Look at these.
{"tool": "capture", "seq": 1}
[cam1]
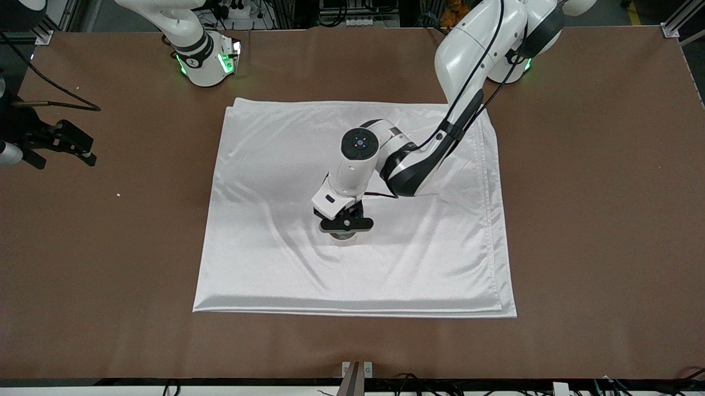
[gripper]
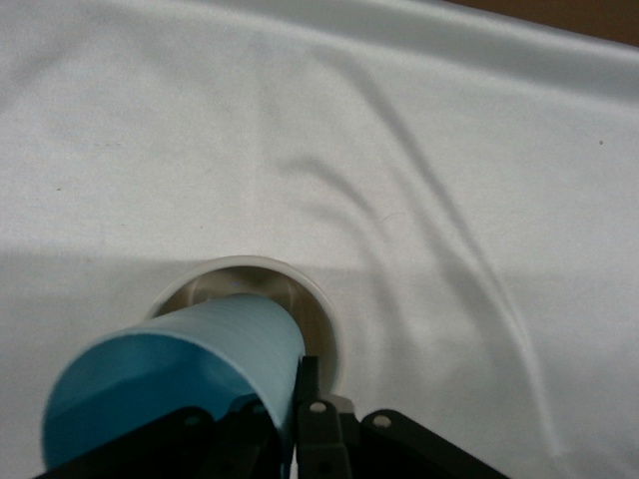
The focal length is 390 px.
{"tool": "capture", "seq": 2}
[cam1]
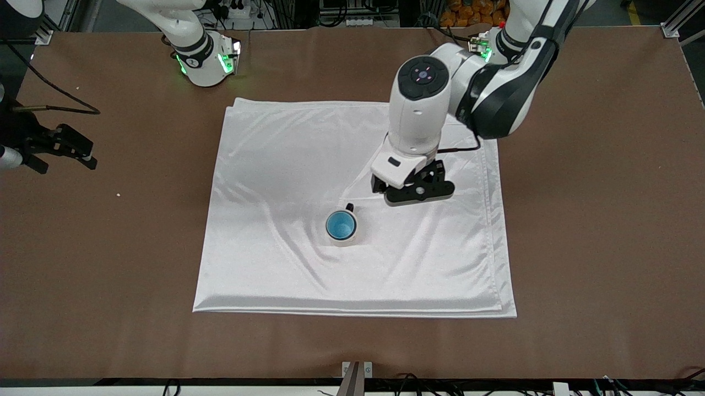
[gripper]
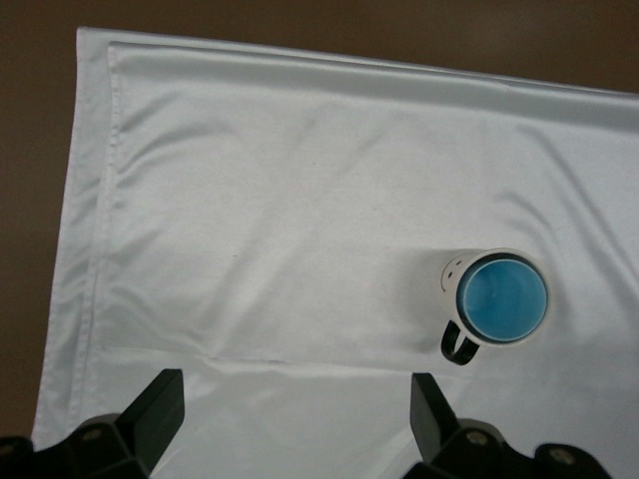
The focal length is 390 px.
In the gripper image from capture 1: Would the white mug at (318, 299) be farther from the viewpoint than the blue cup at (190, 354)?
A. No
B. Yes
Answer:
B
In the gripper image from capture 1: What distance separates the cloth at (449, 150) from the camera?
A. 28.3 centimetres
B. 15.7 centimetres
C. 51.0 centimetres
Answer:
A
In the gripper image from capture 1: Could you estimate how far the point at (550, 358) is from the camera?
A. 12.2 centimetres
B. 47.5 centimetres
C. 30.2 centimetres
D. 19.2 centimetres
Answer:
C
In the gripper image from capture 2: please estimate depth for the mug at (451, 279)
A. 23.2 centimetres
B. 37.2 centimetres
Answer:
B
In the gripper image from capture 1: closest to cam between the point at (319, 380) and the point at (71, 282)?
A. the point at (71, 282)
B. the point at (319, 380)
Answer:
B
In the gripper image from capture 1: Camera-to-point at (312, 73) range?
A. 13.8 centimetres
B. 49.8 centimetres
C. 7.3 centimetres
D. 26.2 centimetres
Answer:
D
